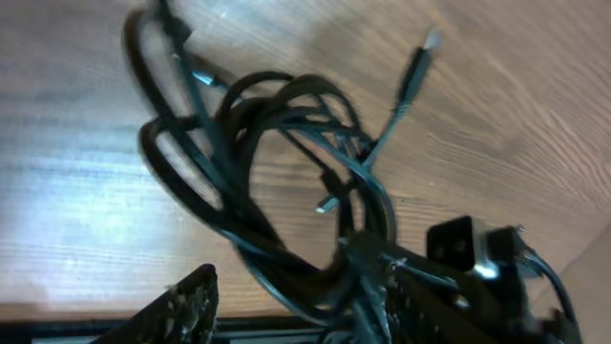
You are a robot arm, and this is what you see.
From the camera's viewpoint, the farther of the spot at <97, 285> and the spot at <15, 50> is the spot at <97, 285>.
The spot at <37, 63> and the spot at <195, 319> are 184 mm apart.
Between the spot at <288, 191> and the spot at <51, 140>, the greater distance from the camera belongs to the spot at <288, 191>.
